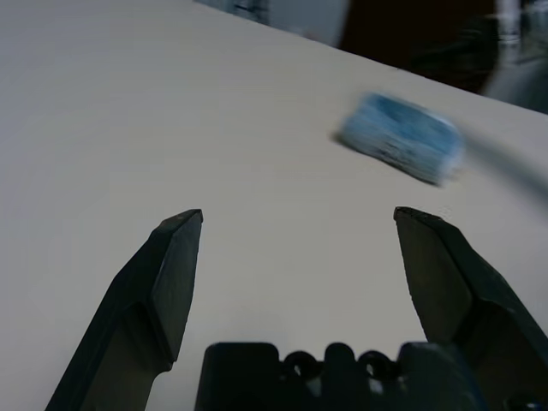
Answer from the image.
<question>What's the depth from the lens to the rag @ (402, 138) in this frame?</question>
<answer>43.6 centimeters.</answer>
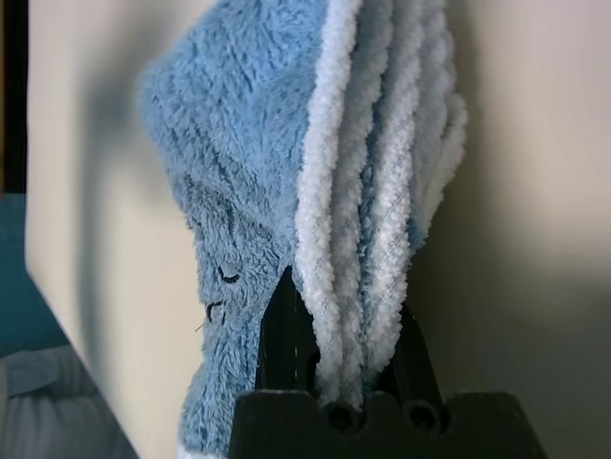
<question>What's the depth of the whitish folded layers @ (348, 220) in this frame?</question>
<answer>7.5 centimeters.</answer>
